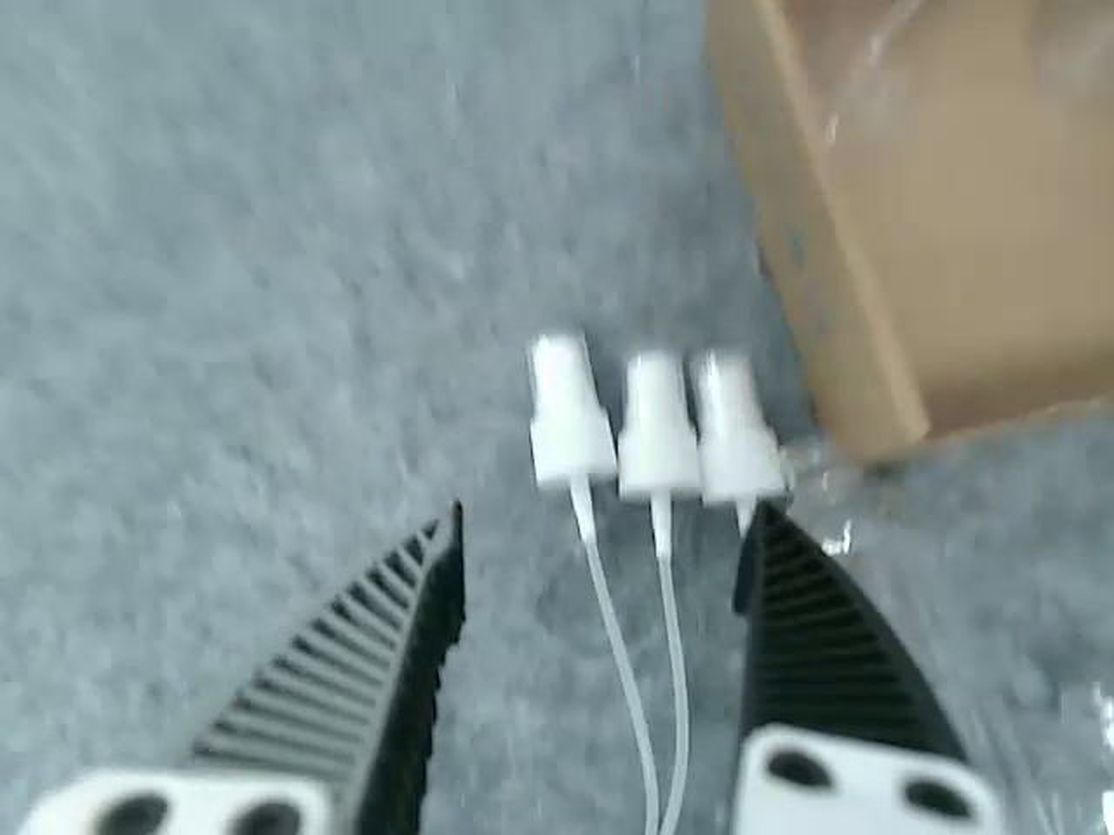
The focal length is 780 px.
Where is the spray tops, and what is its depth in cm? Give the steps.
Pixel: (658, 428)
Edges: (658, 350), (658, 498)
Apparent span = 498 - 350 = 148 px
Real span ≈ 3.9 cm
Depth = focal length * real span / apparent span = 780 * 3.9 / 148 = 20.6 cm
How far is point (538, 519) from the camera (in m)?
0.211
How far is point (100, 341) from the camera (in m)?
0.228
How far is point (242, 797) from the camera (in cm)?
7.2
